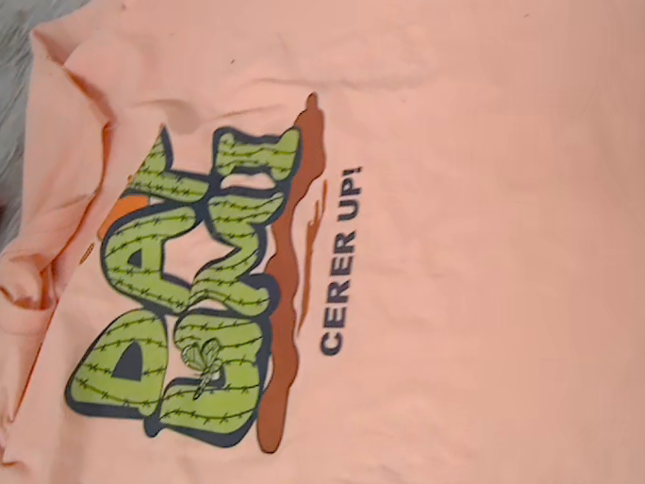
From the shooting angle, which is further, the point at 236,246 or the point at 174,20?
the point at 174,20

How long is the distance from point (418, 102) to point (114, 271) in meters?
0.251

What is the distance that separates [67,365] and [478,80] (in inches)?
13.25

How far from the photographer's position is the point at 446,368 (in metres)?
0.316

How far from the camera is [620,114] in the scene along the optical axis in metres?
0.297

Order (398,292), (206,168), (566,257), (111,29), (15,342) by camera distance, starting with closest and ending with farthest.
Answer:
1. (566,257)
2. (398,292)
3. (206,168)
4. (15,342)
5. (111,29)

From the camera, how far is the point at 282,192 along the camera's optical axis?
41.2cm

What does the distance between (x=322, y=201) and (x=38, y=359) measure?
25.3cm

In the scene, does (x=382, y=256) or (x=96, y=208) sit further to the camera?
(x=96, y=208)

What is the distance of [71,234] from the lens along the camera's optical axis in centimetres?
52.8

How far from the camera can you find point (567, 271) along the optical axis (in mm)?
294

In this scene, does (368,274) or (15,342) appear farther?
(15,342)

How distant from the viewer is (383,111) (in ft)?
1.261

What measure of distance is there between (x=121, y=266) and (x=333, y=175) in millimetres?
181

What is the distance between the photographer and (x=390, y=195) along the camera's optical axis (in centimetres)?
36.3

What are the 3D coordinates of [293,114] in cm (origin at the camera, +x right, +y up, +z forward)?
(-1.8, 8.2, 42.8)

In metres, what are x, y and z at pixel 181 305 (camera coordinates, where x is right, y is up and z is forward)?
(-0.088, -0.036, 0.435)

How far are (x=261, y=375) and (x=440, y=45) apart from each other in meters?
0.211

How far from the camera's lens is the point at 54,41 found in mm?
635

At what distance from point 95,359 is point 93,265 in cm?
6.9

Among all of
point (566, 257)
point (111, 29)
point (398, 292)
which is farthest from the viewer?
point (111, 29)

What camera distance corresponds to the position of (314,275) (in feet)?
1.242

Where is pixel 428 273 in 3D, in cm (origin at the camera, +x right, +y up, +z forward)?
(5.8, -1.4, 33.6)
